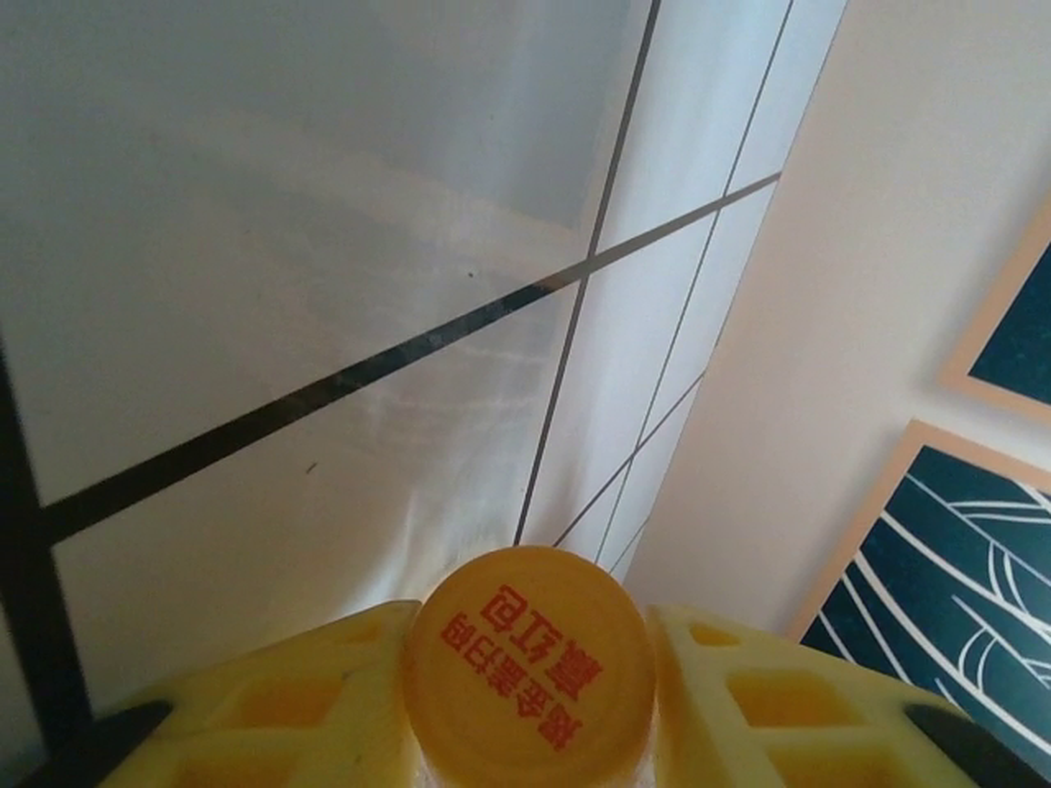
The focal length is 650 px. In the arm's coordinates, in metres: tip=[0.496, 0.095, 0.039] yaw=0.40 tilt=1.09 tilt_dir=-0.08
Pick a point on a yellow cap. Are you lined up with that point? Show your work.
Yellow cap: pixel (531, 673)
Where the gripper would land if lowered straight down: (387, 549)
Error right in the picture: about -0.008 m (as if seen from straight overhead; perspective puts the point's pixel right of the landing spot)
Error up in the picture: about 0.013 m (as if seen from straight overhead; perspective puts the point's pixel below the landing spot)
Picture right, in the arm's axes = (cos(yaw), sin(yaw)) = (cos(0.40), sin(0.40)) = (0.921, 0.389)
Picture up, in the arm's axes = (-sin(yaw), cos(yaw)) = (-0.389, 0.921)
Move = error right * picture right + error up * picture up = -0.008 * (0.921, 0.389) + 0.013 * (-0.389, 0.921) = (-0.012, 0.009) m
Goal = tip + move = (0.496, 0.095) + (-0.012, 0.009) = (0.484, 0.104) m
Distance to move = sqrt((-0.012)^2 + 0.009^2) = 0.015 m
Lined up (within 0.02 m)? 0.015 < 0.02, so yes
